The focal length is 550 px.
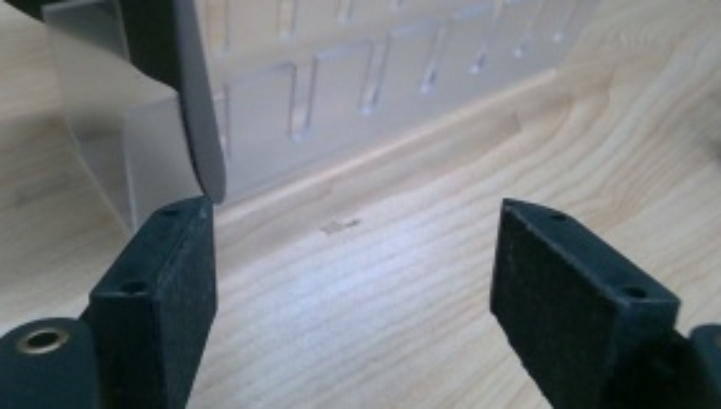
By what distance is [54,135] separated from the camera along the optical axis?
297 millimetres

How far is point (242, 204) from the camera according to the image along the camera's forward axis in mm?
286

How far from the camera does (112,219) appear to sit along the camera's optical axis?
10.87 inches

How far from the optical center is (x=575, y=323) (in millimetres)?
84

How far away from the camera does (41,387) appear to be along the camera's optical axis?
58 millimetres

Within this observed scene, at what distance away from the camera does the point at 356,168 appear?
32.2cm

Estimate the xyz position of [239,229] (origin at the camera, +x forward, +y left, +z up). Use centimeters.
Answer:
(27.6, 6.2, -1.3)

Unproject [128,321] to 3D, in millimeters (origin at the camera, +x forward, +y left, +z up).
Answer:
(71, 31, -16)

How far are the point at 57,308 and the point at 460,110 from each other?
0.896ft

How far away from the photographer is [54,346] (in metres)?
0.065

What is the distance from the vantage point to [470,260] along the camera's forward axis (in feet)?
0.991

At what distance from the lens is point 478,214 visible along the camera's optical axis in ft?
1.062

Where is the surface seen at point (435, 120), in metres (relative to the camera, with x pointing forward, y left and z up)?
(0.367, -0.048, 0.055)
